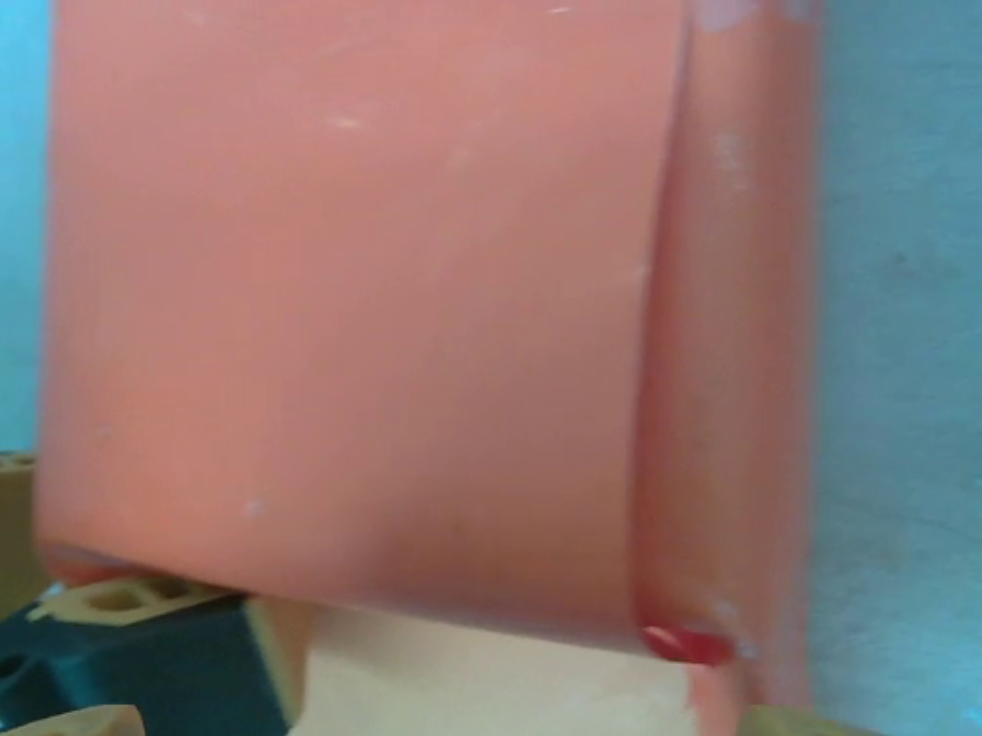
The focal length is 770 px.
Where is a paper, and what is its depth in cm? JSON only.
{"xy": [380, 314], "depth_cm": 11.7}
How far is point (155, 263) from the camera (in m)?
0.145
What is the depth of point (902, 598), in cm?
14.5
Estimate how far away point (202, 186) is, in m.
0.139
